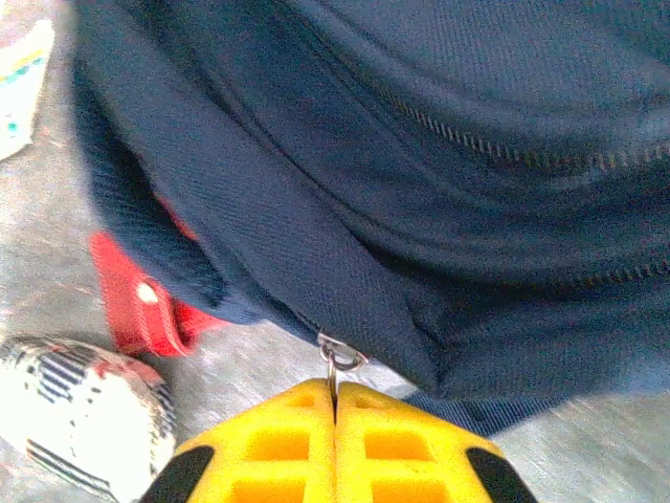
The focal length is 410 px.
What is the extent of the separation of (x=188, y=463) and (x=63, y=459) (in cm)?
18.6

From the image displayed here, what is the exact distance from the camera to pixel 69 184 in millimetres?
295

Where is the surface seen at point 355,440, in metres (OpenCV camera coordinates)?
(0.003, 0.031, 0.065)

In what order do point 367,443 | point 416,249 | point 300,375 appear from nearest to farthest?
point 367,443, point 416,249, point 300,375

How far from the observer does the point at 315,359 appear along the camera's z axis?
0.176 meters

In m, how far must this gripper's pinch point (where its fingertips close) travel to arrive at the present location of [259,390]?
0.105

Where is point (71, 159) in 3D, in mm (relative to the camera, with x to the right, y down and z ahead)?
(-198, -65, 299)

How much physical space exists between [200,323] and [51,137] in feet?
0.769

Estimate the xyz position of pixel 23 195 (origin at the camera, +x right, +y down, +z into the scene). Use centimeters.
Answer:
(-25.4, -4.2, 32.5)

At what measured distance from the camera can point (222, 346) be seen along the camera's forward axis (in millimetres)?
201

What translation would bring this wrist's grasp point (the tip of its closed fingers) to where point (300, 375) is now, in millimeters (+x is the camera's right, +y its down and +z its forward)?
(-17, 20, 85)

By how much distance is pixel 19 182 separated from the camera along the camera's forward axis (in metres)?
0.332

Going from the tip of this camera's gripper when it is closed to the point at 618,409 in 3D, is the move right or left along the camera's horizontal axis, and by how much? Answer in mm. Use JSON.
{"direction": "right", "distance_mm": 85}

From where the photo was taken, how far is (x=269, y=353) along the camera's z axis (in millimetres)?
188

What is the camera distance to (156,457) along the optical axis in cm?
18.5

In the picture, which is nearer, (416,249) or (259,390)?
(416,249)

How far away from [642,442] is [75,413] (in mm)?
222

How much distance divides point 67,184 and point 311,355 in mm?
240

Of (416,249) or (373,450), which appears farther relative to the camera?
(416,249)

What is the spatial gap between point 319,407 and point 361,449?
16mm

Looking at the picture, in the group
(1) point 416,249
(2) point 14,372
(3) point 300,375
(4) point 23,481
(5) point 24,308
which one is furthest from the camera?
(5) point 24,308

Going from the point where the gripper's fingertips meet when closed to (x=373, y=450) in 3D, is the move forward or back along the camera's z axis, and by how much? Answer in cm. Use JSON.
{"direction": "back", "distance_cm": 2.3}

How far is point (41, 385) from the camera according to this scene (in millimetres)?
201

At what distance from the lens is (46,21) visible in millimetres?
359

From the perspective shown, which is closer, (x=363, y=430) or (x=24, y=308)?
(x=363, y=430)

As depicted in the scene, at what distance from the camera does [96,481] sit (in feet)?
0.607
